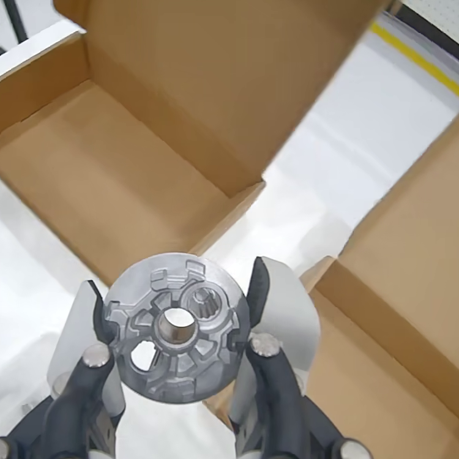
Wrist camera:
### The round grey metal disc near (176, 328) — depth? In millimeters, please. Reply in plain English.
From the lens, the round grey metal disc near (176, 328) is about 102 millimeters away.

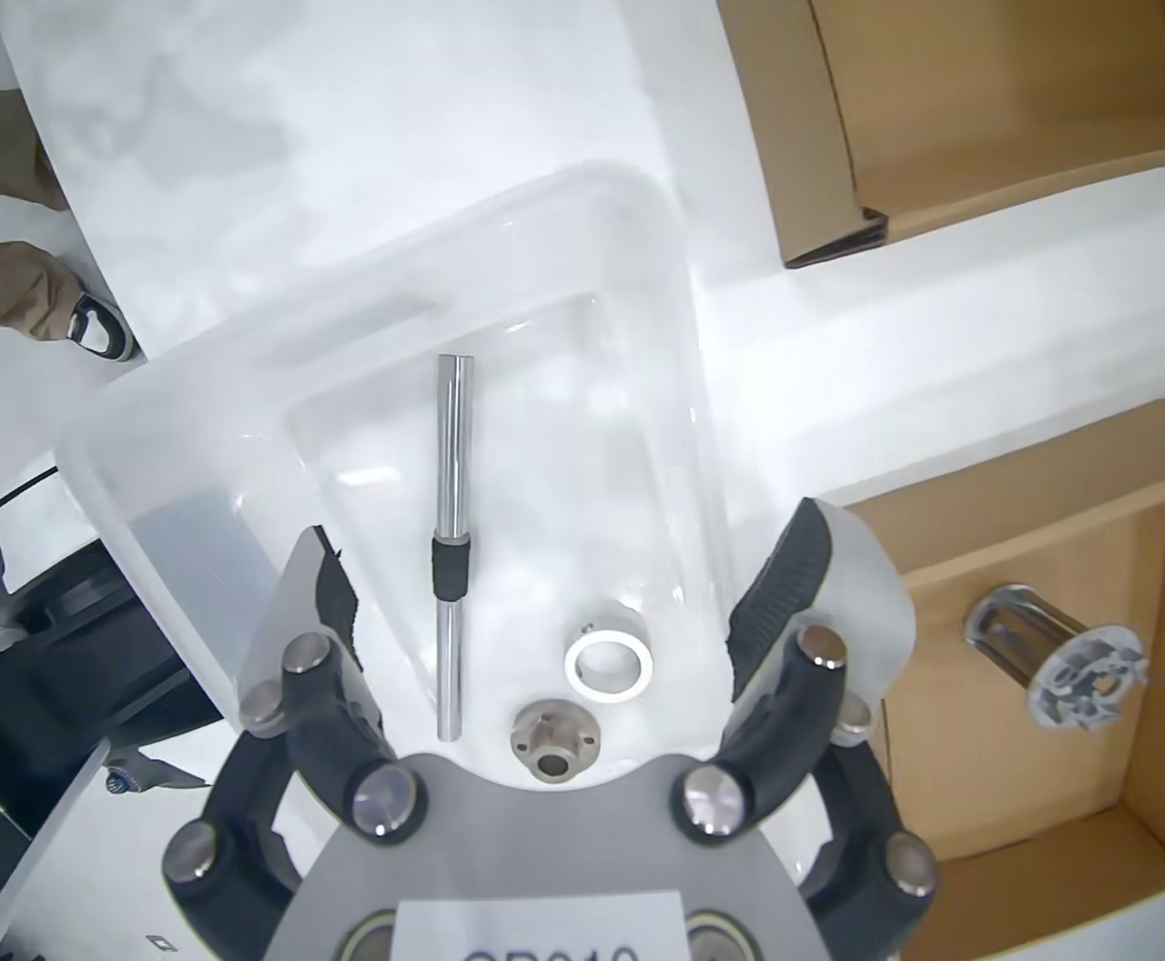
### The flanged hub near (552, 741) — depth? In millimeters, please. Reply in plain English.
From the lens, the flanged hub near (552, 741) is about 255 millimeters away.

